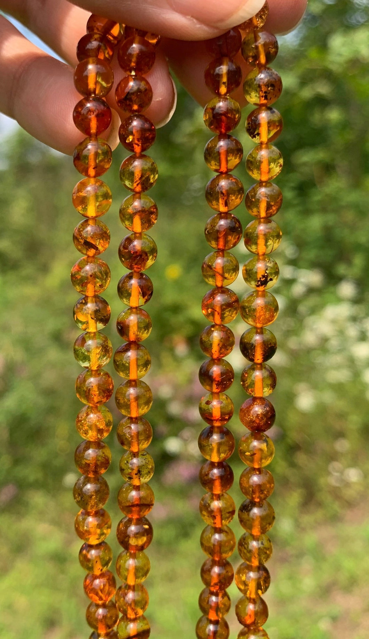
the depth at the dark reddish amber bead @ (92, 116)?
172 millimetres
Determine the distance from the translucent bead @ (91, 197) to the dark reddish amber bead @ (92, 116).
16 millimetres
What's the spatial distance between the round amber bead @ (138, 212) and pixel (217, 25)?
40 millimetres
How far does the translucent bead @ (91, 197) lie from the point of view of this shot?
174 millimetres
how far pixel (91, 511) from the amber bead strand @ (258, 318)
54 millimetres
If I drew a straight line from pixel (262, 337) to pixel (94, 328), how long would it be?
35 millimetres
